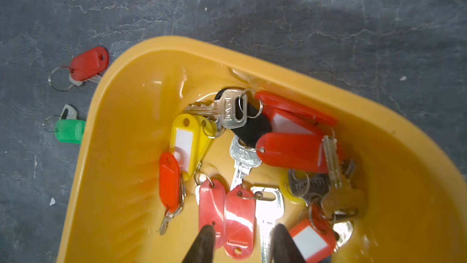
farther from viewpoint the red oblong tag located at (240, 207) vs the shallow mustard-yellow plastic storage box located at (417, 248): The red oblong tag
